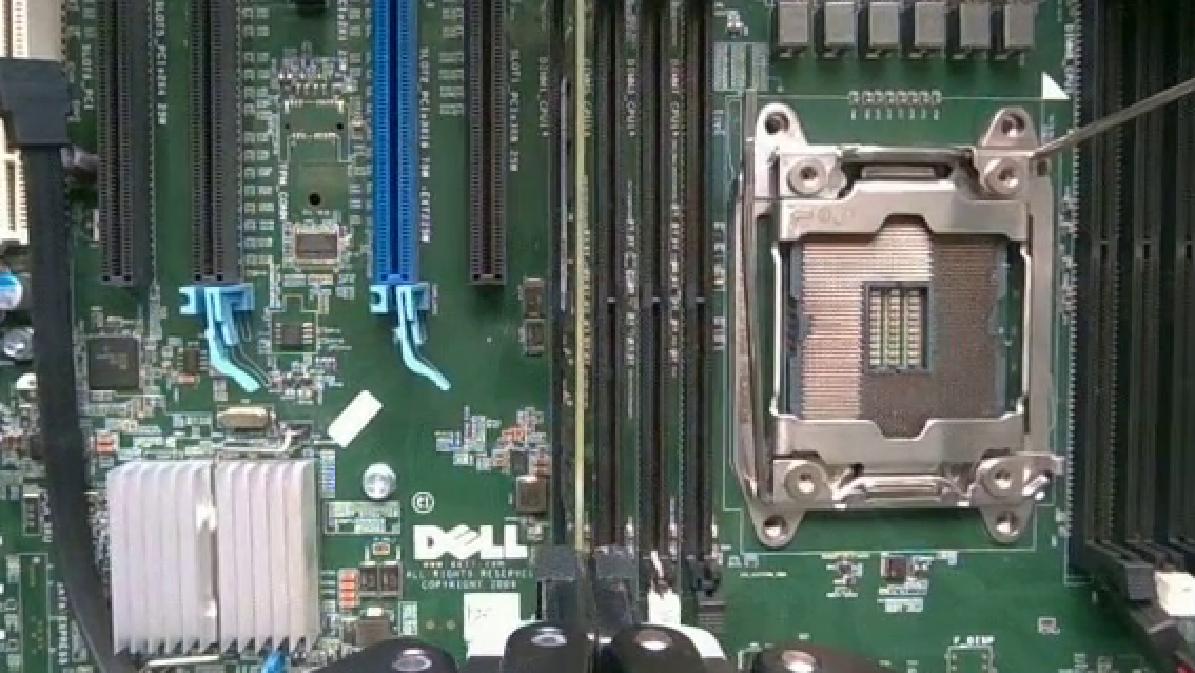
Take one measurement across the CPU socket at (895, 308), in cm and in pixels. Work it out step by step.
Actual size ~ 8.3 cm
Endpoints: (894, 149), (897, 510)
Size in pixels = sqrt((897 - 894)**2 + (510 - 149)**2) = 361 px
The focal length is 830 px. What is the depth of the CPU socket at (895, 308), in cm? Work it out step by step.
Distance from the camera = focal length * actual size / size in pixels = 830 * 8.3 / 361 = 19.1 cm
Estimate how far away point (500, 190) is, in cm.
18.9
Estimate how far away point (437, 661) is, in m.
0.099
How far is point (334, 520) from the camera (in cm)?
19.3
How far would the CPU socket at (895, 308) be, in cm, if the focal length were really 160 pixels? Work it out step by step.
Distance from the camera = focal length * actual size / size in pixels = 160 * 8.3 / 361 = 3.7 cm
